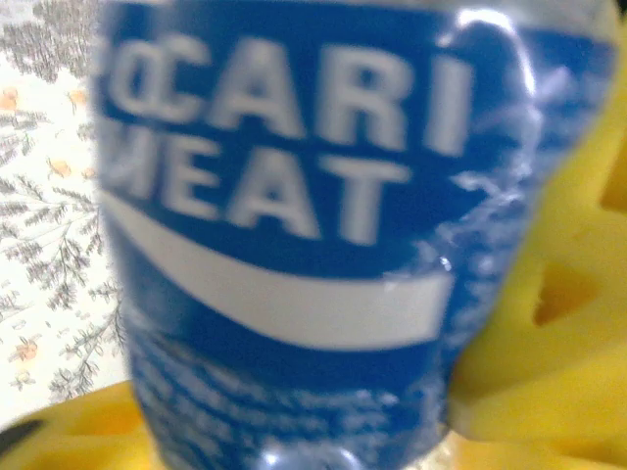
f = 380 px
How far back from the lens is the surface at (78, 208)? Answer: Depth: 27.3 centimetres.
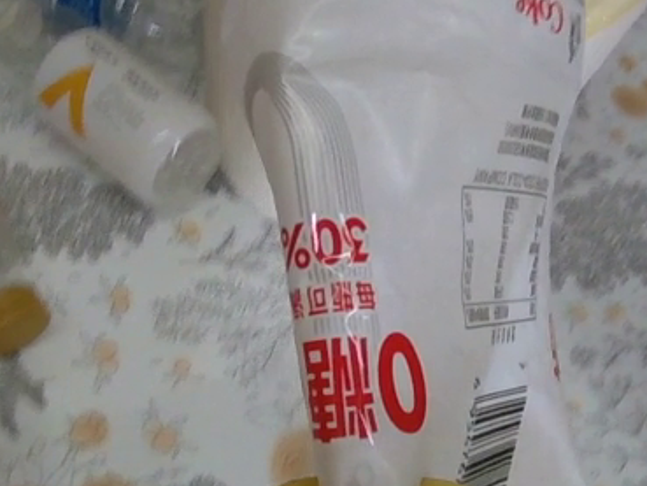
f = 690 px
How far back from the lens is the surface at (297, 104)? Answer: Depth: 8.7 centimetres.
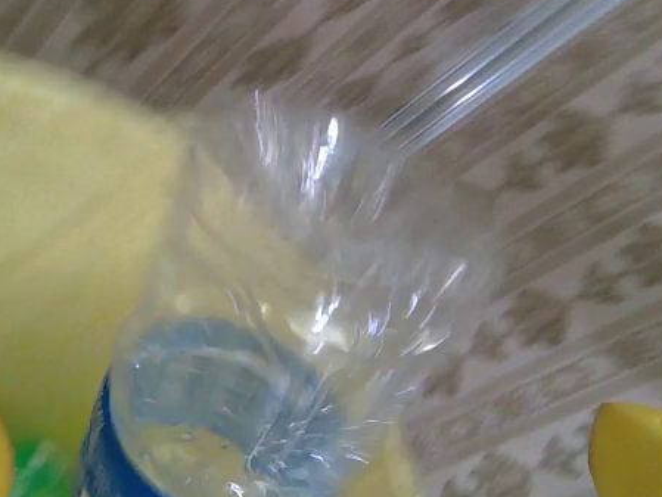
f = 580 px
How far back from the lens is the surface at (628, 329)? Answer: Depth: 60.8 centimetres.
